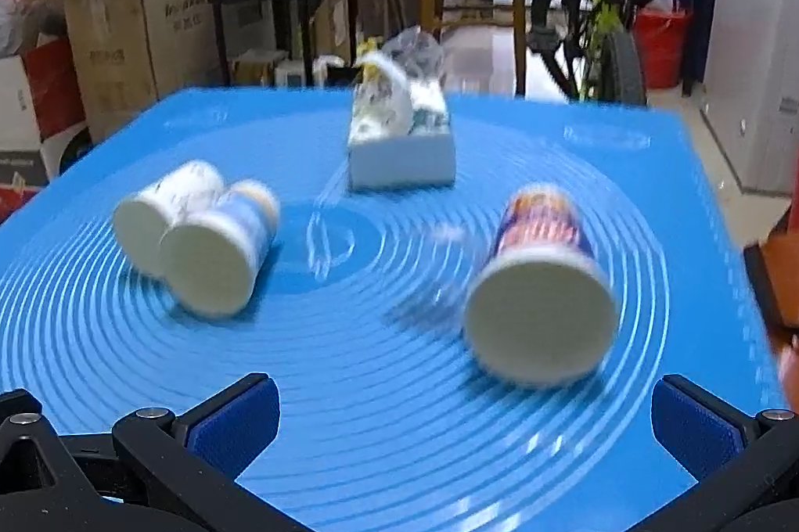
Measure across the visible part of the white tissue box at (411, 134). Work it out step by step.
Actual size ~ 8.4 cm
Opposite edges: (348, 139), (451, 132)
Size in pixels = sqrt((451 - 348)**2 + (139 - 132)**2) = 103 px
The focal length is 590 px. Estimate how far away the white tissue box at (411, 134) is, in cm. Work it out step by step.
Distance from the camera = focal length * actual size / size in pixels = 590 * 8.4 / 103 = 48.1 cm
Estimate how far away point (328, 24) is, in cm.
148.1
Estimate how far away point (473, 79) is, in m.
2.093
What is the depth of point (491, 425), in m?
0.285
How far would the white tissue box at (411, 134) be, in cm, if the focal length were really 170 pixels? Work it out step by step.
Distance from the camera = focal length * actual size / size in pixels = 170 * 8.4 / 103 = 13.9 cm
